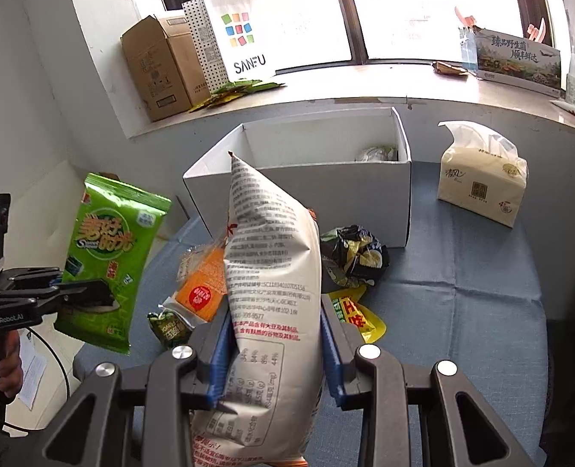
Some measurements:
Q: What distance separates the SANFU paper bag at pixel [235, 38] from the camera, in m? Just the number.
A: 0.739
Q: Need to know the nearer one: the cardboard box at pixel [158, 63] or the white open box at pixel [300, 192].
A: white open box
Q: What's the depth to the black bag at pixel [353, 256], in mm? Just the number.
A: 244
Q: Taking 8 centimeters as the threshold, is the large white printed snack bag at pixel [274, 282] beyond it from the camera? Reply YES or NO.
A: YES.
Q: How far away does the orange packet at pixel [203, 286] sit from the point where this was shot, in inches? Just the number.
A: 11.1
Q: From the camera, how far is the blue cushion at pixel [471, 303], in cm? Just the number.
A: 22.6
